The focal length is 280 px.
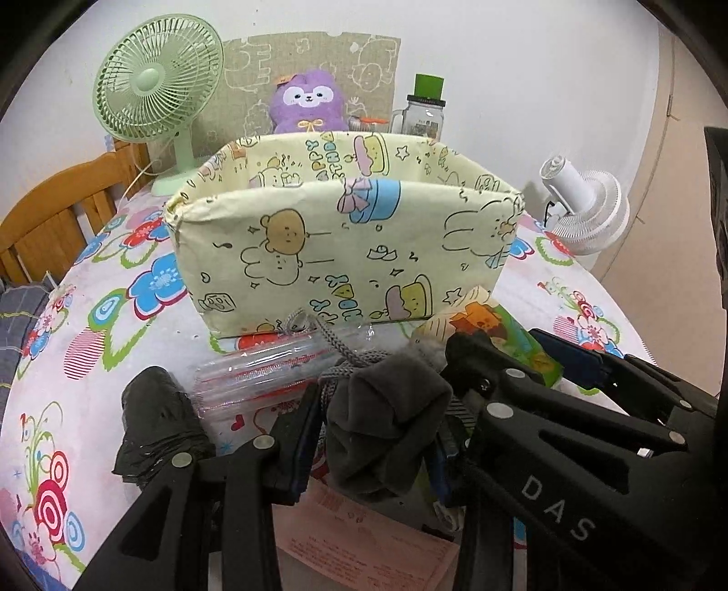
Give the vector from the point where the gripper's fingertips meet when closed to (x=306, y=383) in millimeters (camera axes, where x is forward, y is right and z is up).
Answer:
(11, -31, 1)

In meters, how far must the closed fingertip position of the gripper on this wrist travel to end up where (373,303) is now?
0.057

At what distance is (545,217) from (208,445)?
2.650 ft

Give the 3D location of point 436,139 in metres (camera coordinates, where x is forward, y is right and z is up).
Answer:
(0.436, 0.130, 0.335)

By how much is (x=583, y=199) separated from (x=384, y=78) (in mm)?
571

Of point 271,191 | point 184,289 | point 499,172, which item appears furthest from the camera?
point 499,172

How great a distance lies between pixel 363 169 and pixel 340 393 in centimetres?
22.7

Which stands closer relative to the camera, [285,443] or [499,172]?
[285,443]

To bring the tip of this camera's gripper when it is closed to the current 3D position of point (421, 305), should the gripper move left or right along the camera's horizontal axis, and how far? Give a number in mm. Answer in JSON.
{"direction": "right", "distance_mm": 35}

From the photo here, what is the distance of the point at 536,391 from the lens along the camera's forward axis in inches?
2.81

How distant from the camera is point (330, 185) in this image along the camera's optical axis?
0.109 metres

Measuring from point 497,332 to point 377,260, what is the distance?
7.1 centimetres

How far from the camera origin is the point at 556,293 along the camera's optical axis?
0.236m

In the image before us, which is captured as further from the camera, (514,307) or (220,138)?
(220,138)

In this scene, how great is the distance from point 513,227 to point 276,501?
17.3 cm

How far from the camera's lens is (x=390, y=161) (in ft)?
0.776

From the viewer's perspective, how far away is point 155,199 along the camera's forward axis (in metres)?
0.345

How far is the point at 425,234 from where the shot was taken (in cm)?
13.7

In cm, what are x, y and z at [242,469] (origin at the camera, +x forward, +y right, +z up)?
(6.2, -3.4, -4.1)

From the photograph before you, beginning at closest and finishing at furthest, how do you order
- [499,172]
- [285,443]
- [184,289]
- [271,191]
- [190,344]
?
[285,443]
[271,191]
[190,344]
[184,289]
[499,172]

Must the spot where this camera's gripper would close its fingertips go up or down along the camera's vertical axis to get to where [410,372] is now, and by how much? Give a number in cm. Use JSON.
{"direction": "up", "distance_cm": 1.9}

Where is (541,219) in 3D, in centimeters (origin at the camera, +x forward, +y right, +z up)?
(79.0, 60.4, 34.2)

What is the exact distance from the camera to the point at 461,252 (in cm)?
15.2

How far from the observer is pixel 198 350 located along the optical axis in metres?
0.163

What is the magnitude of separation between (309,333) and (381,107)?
1.892 ft

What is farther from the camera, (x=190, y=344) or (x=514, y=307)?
(x=514, y=307)

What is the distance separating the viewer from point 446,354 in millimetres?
125
